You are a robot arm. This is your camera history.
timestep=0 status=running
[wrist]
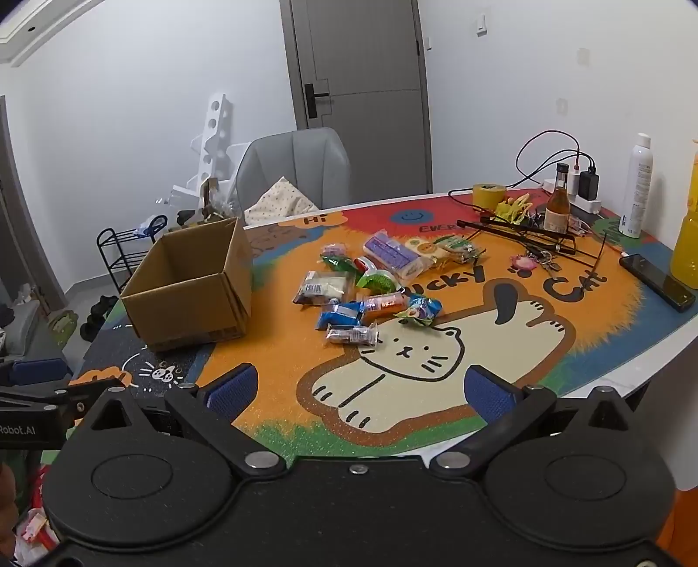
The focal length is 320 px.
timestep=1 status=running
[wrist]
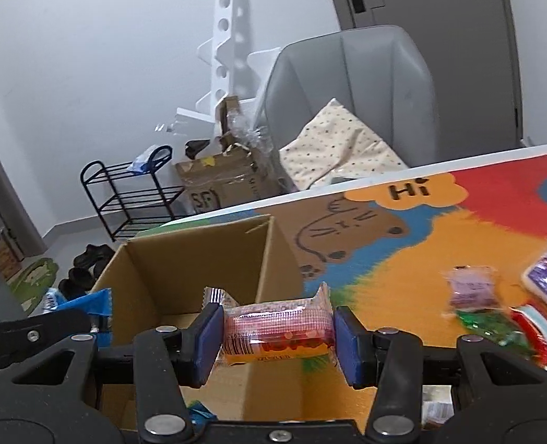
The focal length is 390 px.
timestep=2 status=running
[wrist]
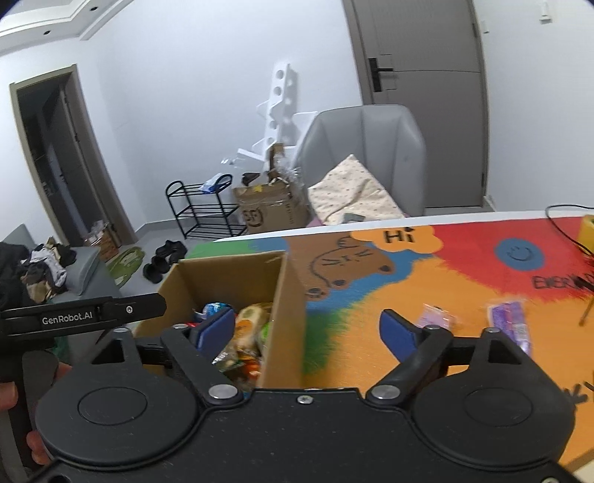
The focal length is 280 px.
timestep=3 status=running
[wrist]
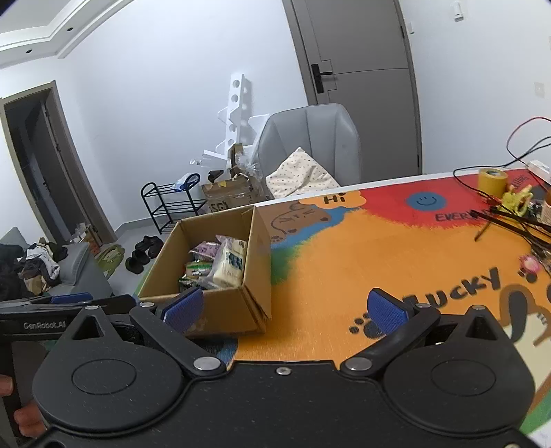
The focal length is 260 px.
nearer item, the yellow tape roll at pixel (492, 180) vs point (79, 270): the yellow tape roll at pixel (492, 180)
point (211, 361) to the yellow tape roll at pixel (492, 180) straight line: 0.634 m
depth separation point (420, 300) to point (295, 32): 1.240 m
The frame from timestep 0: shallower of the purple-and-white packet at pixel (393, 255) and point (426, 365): point (426, 365)
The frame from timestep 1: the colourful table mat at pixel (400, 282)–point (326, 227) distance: 0.142 m
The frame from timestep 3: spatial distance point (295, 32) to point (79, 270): 2.246 m
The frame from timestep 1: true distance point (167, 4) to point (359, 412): 2.045 m
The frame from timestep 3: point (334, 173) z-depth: 1.171 m
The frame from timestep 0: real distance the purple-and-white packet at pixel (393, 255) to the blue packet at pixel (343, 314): 0.154 m
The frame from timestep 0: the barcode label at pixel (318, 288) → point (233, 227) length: 0.210 m
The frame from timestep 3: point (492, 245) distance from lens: 0.335 m
